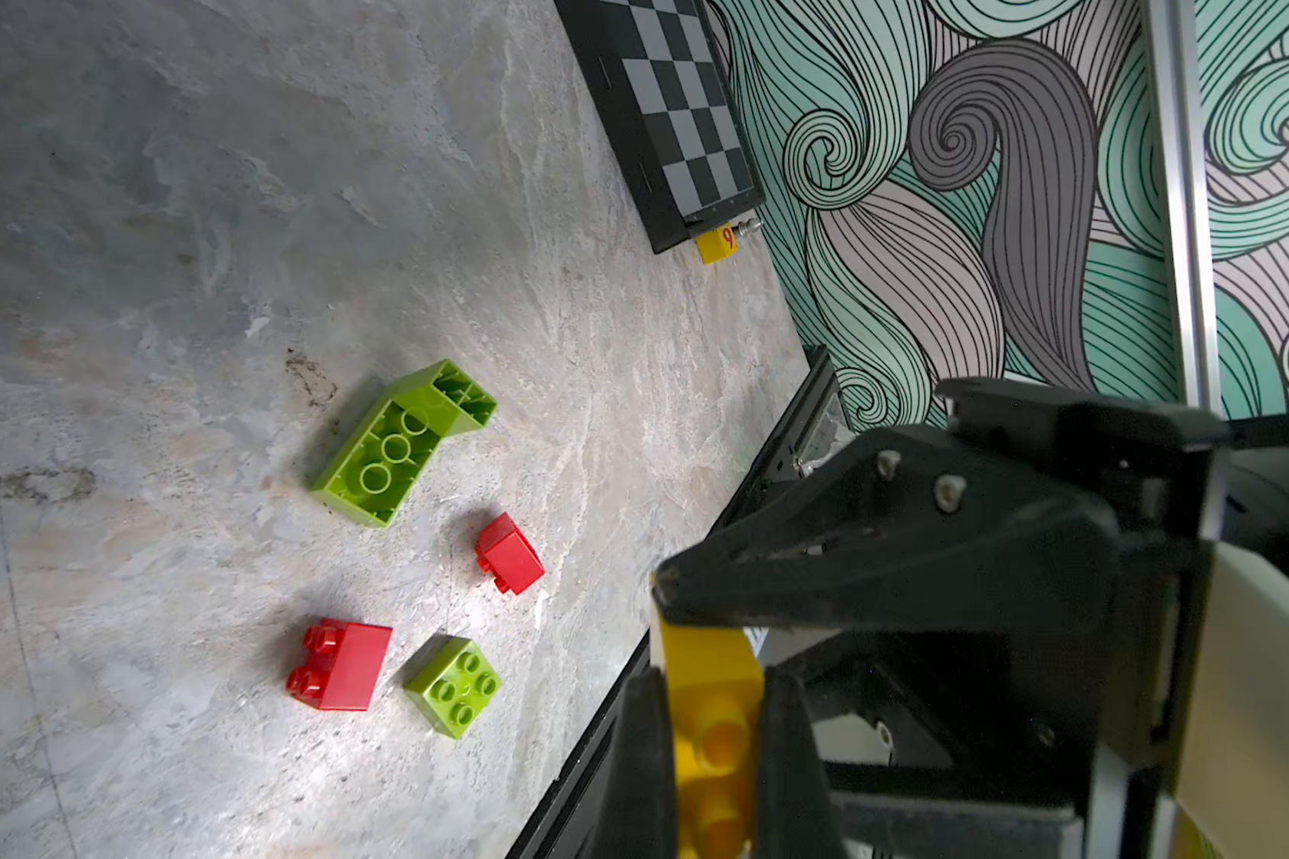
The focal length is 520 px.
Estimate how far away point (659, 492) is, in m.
0.43
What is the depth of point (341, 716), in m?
0.24
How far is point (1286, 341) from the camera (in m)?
0.55
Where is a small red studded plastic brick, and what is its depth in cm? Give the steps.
Pixel: (335, 681)
Opposite edges: (309, 653), (377, 676)
Size in the image = sqrt((377 - 309)^2 + (676 - 653)^2) = 72 px
Real size ≈ 3.0 cm
Depth = focal length * real size / size in the image = 520 * 3.0 / 72 = 21.7 cm
